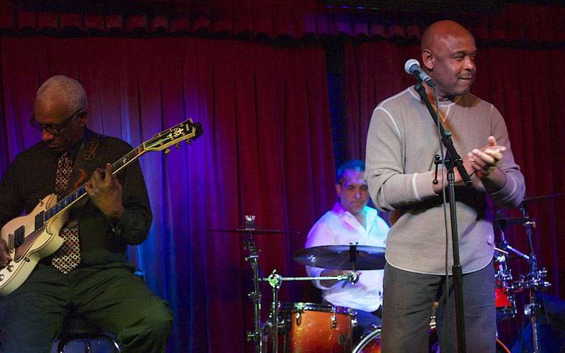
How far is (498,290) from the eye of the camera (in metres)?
4.41

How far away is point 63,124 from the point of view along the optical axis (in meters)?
3.62

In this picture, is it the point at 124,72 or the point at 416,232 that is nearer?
the point at 416,232

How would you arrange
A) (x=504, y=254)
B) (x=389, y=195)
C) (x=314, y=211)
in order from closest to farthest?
(x=389, y=195) → (x=504, y=254) → (x=314, y=211)

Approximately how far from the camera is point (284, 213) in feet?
18.0

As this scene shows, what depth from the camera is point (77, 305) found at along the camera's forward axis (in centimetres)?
342

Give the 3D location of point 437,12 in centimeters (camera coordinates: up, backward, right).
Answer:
(140, -573, 132)

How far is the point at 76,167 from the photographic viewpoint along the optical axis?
3.68 meters

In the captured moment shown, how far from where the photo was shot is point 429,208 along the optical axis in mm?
2746

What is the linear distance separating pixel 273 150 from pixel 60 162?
2115 millimetres

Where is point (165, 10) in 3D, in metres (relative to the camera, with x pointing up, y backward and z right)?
(1.30, -5.25, -0.91)

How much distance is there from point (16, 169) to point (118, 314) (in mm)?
1107

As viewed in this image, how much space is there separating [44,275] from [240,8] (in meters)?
2.88

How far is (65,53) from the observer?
517cm

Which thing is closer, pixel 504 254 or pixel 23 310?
pixel 23 310

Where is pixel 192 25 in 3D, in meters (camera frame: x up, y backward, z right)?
(1.20, -5.32, -0.71)

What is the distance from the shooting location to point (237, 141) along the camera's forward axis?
18.0ft

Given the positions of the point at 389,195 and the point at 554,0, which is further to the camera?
the point at 554,0

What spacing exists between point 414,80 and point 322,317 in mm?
2448

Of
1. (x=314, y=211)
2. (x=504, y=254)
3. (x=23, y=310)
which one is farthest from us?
(x=314, y=211)

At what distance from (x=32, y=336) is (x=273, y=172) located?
2.71m

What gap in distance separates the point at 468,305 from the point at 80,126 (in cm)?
229

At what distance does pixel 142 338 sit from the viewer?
3.22 metres
